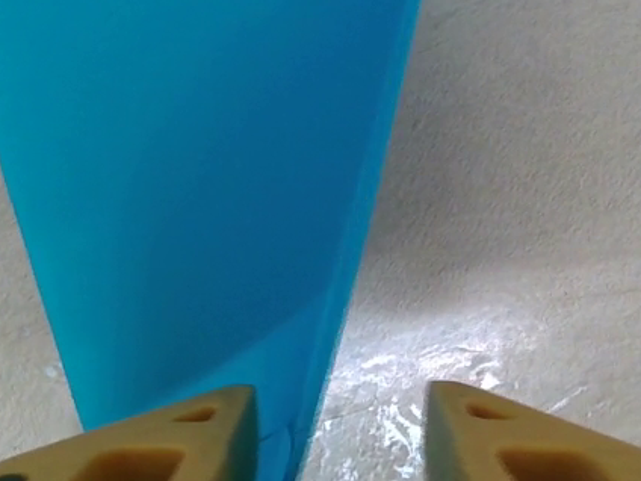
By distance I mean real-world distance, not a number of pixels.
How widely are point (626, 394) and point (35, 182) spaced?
12.4cm

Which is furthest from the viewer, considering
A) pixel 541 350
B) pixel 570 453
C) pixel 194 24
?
pixel 541 350

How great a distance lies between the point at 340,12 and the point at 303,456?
3.53 inches

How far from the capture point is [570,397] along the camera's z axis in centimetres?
12.5

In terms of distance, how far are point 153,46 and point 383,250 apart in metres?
0.056

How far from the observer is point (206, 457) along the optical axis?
71 millimetres

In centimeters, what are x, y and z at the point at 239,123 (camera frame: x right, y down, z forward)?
(-1.4, -2.1, 10.4)

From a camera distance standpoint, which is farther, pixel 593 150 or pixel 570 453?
pixel 593 150

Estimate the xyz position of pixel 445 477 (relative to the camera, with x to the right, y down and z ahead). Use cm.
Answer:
(1.7, 3.1, 8.0)

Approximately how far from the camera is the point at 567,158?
0.109m

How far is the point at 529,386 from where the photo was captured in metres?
0.124

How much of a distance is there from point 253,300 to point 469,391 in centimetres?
4.5

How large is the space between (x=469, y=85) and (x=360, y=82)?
0.80 inches

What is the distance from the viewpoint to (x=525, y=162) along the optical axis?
11.0 centimetres

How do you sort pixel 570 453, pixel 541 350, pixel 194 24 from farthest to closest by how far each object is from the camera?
pixel 541 350
pixel 194 24
pixel 570 453

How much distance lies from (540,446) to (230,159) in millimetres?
67

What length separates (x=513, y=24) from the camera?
10.2cm

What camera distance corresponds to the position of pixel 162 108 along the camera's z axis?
4.09 inches

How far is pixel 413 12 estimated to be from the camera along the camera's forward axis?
101mm

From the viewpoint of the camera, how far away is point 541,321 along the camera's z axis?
0.120 m

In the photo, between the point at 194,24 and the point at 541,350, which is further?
the point at 541,350

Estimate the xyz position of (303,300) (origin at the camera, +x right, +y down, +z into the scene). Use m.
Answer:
(-0.003, 0.011, 0.115)
